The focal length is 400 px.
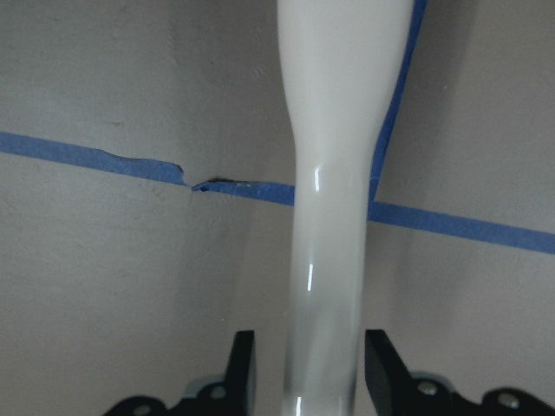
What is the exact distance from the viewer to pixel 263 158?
18.1 centimetres

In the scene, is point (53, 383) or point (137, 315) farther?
point (53, 383)

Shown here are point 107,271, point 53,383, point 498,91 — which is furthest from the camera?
point 53,383

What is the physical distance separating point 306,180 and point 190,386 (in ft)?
0.52

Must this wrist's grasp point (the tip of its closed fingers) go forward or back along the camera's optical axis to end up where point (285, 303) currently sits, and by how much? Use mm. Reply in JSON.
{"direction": "forward", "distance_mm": 48}

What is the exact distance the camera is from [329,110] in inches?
4.54

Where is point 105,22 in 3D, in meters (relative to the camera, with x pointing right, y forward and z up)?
(-0.071, 0.165, 0.077)

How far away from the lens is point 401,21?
11.3 centimetres

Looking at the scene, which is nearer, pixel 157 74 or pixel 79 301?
pixel 157 74

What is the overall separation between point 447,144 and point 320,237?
0.09 m

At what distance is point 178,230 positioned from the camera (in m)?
0.20

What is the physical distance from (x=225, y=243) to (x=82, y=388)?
0.14 metres

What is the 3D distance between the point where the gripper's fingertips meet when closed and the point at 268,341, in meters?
0.06

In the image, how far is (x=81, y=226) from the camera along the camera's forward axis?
0.20 metres

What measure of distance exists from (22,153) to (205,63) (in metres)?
0.10

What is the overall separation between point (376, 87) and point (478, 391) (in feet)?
0.62

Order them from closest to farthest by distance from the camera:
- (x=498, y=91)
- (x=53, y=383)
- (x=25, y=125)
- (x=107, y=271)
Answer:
1. (x=498, y=91)
2. (x=25, y=125)
3. (x=107, y=271)
4. (x=53, y=383)

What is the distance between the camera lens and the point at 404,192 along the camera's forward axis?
182 mm

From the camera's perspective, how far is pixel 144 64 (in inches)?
6.71

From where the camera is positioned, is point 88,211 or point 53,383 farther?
point 53,383

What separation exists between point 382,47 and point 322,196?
0.04 m

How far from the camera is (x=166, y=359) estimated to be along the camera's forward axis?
0.23 metres

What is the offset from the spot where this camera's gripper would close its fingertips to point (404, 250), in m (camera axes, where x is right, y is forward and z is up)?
(0.048, 0.032, 0.038)

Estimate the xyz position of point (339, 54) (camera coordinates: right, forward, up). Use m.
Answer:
(0.017, 0.112, 0.043)

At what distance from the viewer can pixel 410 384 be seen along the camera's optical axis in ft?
0.38

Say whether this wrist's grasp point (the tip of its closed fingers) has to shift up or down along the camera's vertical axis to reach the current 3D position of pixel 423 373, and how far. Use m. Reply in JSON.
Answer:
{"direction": "down", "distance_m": 0.031}

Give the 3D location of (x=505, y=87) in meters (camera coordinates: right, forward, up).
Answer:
(0.092, 0.162, 0.050)
